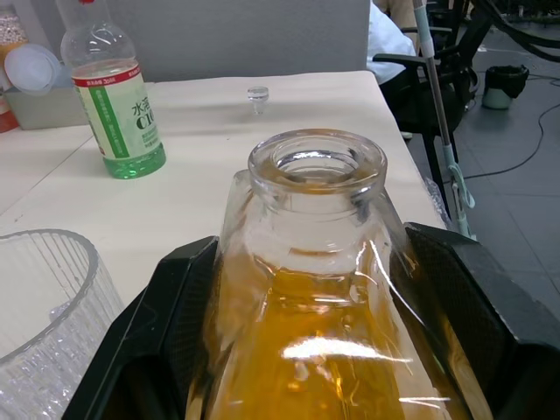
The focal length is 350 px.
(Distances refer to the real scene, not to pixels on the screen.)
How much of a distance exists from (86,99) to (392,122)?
335 millimetres

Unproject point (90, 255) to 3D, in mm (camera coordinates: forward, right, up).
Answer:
(125, -69, -17)

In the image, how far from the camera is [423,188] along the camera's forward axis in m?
0.30

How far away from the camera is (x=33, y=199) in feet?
1.09

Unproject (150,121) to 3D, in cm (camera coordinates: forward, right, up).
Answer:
(34.9, -13.1, 9.0)

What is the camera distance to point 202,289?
0.08 metres

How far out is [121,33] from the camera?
31.2 centimetres

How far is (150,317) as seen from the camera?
0.208 feet

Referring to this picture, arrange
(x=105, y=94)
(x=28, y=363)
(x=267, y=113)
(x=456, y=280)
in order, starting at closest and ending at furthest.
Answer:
(x=456, y=280) < (x=28, y=363) < (x=105, y=94) < (x=267, y=113)

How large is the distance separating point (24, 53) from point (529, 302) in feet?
1.82

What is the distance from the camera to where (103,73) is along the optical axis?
303mm

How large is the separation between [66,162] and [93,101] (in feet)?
0.38

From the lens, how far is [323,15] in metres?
0.58

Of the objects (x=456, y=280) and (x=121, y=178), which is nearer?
(x=456, y=280)

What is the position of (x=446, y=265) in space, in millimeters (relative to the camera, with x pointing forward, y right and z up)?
(74, 36, -12)

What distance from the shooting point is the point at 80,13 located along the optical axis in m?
0.29

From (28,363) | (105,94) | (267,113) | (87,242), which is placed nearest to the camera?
(28,363)

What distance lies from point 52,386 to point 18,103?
482 mm

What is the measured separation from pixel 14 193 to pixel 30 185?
0.02 metres

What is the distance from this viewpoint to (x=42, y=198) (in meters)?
0.33

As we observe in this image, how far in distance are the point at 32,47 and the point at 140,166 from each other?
250mm

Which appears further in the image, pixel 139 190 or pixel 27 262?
pixel 139 190

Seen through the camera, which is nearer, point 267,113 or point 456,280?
point 456,280
